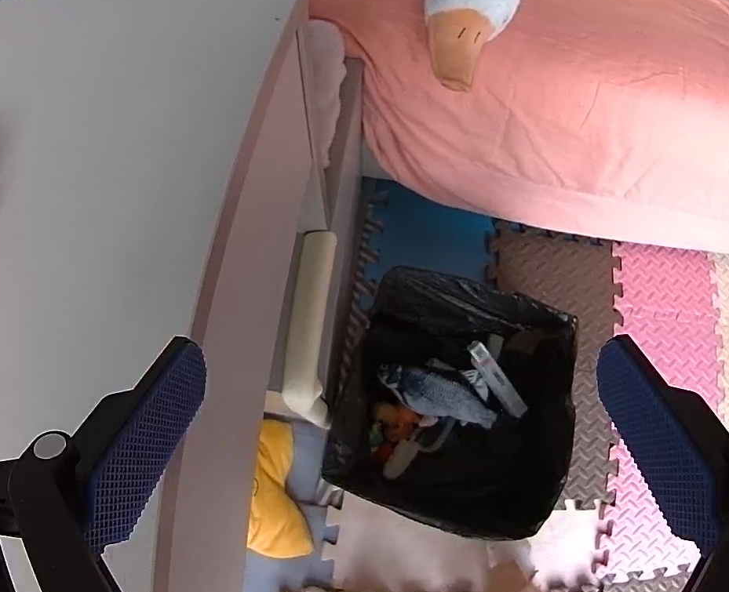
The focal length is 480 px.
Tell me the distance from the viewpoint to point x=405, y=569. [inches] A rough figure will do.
31 inches
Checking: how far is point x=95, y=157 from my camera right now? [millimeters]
200 millimeters
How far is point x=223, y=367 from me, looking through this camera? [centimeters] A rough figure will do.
22 centimeters
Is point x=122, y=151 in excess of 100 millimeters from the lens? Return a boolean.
true
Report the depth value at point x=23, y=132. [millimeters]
205 millimeters
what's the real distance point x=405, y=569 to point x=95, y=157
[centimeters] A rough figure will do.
85 centimeters
